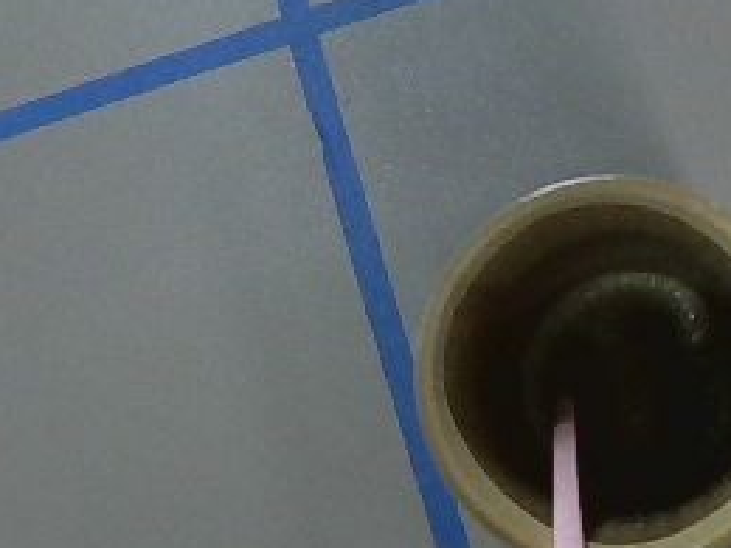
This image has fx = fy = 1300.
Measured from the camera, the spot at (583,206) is 0.306 metres away.
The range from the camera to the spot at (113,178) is 0.437 metres.
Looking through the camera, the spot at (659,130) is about 0.406 metres away.
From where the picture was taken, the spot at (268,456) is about 0.403 metres away.
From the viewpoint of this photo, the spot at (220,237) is 0.425 metres away.
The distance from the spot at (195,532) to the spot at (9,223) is 0.121 metres.
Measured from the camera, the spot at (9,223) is 0.440 metres away.
